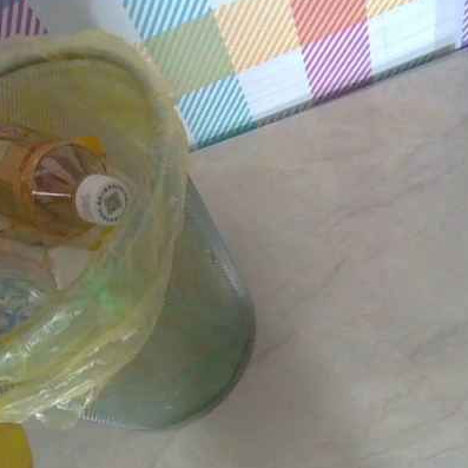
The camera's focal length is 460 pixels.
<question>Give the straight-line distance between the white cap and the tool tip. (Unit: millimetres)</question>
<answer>225</answer>
